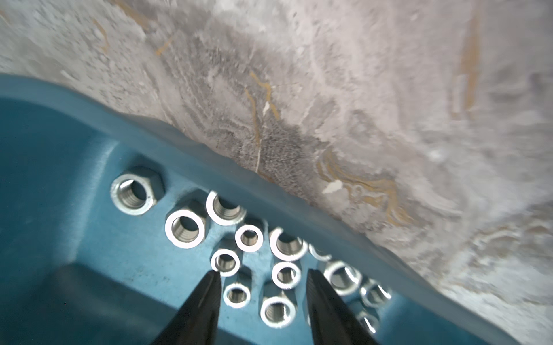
Query: To withdraw sideways from the silver metal hex nut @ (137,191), should the gripper move to the left or to the right?
Result: Right.
Query: The shallow dark teal-blue plastic tub @ (96,278) doesn't move. Which direction in the frame, up or down, does the silver metal hex nut have to travel to reach it?
Result: Down.
Query: If the goal is alignment with the shallow dark teal-blue plastic tub @ (96,278), is the correct sideways move for the gripper right or left?
Result: Left.
Query: Quick check: if the gripper pushes 2 centimetres straight ahead, do the fingertips go beyond the silver metal hex nut?
Result: No.
